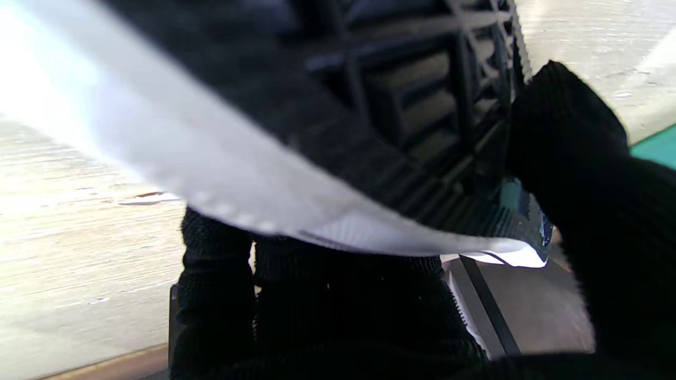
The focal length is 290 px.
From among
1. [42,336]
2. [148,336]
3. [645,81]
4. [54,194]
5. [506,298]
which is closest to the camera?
[54,194]

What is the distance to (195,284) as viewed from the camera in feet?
0.309

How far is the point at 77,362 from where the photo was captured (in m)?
0.363

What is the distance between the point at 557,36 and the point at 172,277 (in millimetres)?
305

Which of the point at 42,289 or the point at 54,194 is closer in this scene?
the point at 54,194

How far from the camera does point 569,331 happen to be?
49.8 centimetres

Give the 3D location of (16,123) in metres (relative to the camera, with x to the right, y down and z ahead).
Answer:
(-0.113, -0.022, 0.097)

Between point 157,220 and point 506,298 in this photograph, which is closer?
point 157,220

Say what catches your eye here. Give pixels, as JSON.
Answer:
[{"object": "sole", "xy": [401, 121]}]

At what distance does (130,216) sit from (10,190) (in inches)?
1.84

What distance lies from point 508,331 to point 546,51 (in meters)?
0.247

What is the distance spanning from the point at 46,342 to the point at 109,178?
0.282 m

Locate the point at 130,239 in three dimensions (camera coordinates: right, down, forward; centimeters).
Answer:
(-13.1, 3.2, 17.5)

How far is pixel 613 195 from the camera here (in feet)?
0.180

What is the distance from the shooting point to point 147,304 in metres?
0.271

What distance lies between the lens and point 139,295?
249 mm

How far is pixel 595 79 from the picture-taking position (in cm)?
18.3

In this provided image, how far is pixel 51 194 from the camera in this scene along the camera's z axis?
127mm
